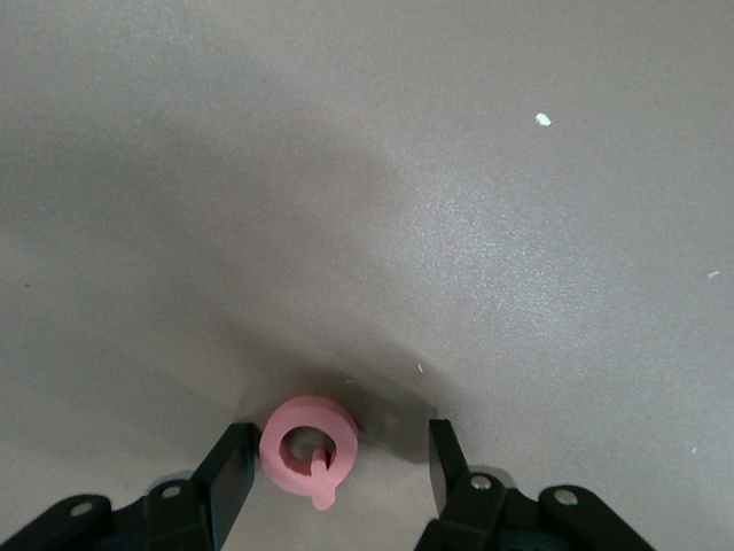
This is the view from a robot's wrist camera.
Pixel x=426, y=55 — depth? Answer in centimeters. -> 13.5 centimeters
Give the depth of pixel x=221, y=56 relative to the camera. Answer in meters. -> 0.131 meters
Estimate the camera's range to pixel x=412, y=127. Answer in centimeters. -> 13.8 centimeters
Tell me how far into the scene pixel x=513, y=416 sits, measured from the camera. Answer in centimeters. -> 15.6 centimeters
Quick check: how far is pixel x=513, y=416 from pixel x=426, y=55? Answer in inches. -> 4.9 inches
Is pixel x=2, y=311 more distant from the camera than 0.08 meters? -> yes
